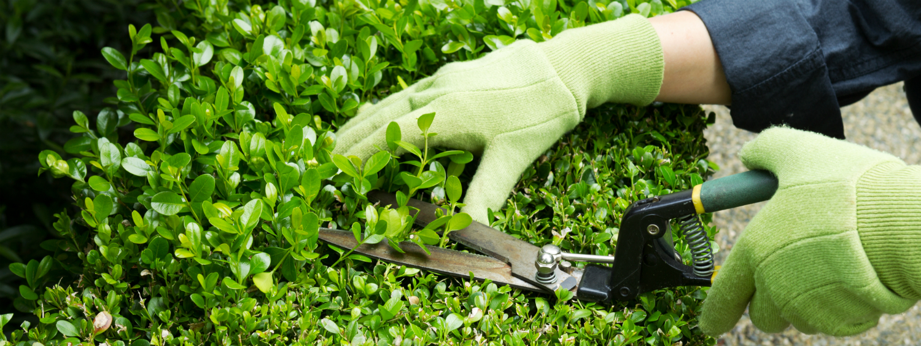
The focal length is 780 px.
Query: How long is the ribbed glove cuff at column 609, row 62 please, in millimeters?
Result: Approximately 90 mm
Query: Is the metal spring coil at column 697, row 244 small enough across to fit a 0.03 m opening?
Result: Yes
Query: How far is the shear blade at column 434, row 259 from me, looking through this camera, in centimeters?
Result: Approximately 52.0 cm
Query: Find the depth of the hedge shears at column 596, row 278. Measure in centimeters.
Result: Approximately 52.7 cm
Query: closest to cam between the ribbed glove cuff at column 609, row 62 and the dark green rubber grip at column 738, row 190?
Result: The dark green rubber grip
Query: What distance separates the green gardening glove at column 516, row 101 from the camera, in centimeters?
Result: Approximately 58.2 cm
